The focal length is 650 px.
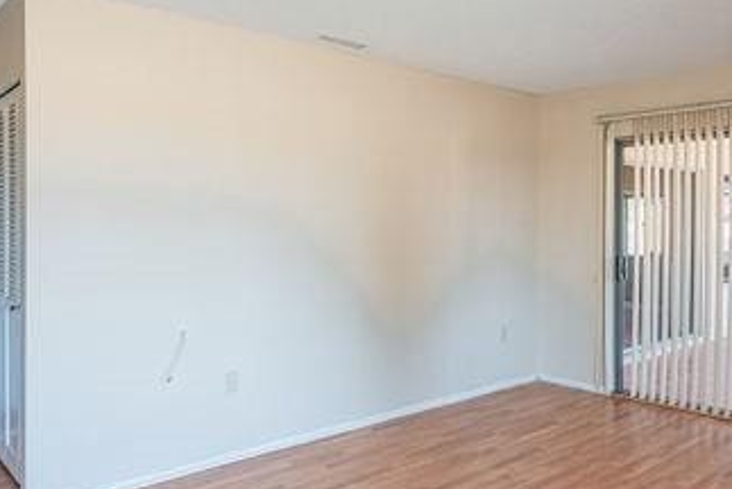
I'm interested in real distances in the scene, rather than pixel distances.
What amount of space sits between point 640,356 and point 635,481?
1.76m

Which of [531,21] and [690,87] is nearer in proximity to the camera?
[531,21]

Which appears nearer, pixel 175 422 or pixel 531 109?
pixel 175 422

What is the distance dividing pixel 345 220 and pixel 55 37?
1.92m

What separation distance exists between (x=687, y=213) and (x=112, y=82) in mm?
3864

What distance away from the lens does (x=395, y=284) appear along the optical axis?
15.4ft

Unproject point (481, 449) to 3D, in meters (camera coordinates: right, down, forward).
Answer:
(0.74, 1.27, 4.00)

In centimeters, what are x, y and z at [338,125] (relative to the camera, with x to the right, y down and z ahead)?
(-15, -80, 435)

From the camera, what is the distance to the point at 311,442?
4259 mm

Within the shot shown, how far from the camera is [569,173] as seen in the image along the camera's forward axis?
539 centimetres

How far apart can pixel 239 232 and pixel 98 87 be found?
41.6 inches

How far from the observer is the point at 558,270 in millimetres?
5506

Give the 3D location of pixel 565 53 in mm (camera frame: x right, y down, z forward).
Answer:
(1354, -1293, 4144)

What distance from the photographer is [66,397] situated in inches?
136

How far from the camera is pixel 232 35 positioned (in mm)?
3879

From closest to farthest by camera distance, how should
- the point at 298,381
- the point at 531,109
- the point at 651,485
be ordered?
the point at 651,485 < the point at 298,381 < the point at 531,109

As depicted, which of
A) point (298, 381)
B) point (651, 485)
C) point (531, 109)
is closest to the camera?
point (651, 485)

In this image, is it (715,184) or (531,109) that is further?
(531,109)

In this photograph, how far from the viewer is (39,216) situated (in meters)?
3.34

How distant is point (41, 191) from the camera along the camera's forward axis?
335 cm

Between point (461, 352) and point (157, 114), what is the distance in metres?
2.87

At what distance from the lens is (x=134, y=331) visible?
363 centimetres

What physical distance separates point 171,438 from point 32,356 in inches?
33.3
